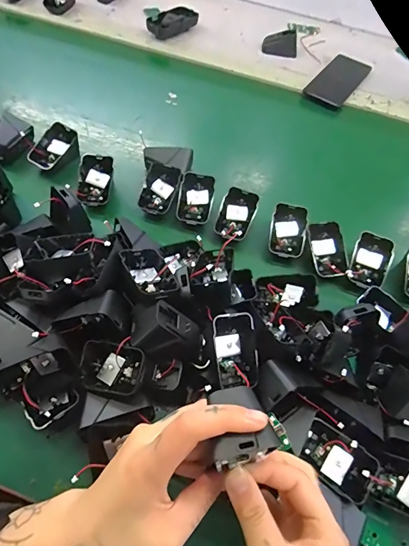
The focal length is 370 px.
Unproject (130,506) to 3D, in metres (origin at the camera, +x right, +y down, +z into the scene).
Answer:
(-0.043, 0.136, 0.217)

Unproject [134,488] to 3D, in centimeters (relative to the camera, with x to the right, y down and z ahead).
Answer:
(-4.1, 12.5, 21.5)

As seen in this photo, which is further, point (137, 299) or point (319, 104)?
point (319, 104)

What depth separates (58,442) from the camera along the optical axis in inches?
14.01

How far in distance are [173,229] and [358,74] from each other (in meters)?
0.512

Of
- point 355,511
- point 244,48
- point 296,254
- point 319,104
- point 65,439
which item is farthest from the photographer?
point 244,48

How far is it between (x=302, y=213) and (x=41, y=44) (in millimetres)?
674

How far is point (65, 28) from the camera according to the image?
73.6 cm

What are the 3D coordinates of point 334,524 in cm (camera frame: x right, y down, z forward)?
(8.3, 16.0, 23.6)

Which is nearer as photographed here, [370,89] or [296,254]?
[296,254]

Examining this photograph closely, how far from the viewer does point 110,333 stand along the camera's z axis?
389mm

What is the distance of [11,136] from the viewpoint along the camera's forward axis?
52.2 centimetres

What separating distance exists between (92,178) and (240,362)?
0.315 meters

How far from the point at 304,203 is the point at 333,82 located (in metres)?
0.223

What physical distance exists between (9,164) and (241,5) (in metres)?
0.656

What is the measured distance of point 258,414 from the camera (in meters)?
0.211

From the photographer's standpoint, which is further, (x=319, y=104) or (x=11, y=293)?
(x=319, y=104)

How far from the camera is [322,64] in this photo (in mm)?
728

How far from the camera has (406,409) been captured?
340mm

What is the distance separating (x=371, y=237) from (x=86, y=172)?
38.0cm

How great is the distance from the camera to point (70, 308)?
36.8 centimetres

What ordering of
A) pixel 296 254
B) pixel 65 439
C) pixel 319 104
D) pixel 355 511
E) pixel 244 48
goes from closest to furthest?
1. pixel 355 511
2. pixel 65 439
3. pixel 296 254
4. pixel 319 104
5. pixel 244 48

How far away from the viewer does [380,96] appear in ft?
2.236
